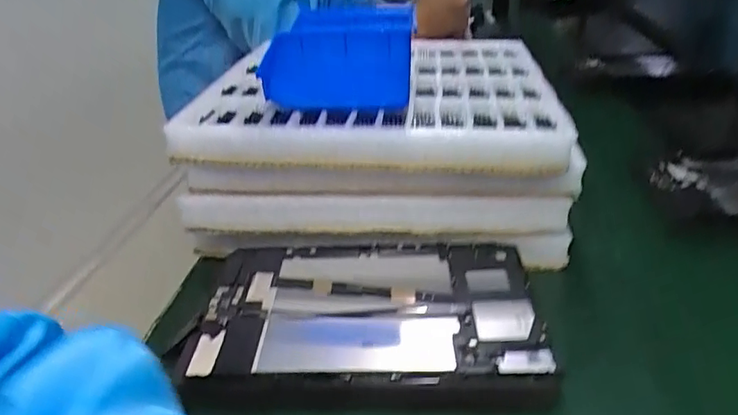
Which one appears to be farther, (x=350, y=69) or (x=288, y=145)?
(x=350, y=69)

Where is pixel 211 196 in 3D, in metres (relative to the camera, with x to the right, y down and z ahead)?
(-0.135, -0.010, 0.472)

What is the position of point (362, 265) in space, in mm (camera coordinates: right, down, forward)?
(-6, 49, 468)

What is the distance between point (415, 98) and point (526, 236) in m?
0.157

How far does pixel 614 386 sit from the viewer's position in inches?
13.60

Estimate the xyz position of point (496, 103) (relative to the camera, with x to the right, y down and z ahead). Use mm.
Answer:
(116, -94, 501)

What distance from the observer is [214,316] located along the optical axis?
1.290 ft

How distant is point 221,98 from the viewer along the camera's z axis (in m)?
0.526

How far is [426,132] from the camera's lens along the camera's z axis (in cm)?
42.9

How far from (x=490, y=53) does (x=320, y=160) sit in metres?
0.282

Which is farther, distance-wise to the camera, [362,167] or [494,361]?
[362,167]

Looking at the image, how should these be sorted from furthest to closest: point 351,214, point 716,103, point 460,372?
point 716,103, point 351,214, point 460,372

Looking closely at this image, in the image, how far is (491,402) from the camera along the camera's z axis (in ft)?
1.122

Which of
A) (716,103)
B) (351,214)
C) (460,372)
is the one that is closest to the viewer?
(460,372)

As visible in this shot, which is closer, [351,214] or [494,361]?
[494,361]

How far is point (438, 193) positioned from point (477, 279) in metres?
0.076

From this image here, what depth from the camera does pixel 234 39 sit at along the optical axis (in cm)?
88.9

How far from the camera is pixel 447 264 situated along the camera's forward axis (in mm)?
444

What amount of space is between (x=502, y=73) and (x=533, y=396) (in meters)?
0.338

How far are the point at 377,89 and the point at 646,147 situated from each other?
73.3cm

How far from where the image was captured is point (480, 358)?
349mm

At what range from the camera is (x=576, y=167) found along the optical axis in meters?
0.427

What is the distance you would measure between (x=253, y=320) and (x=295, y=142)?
0.481 ft
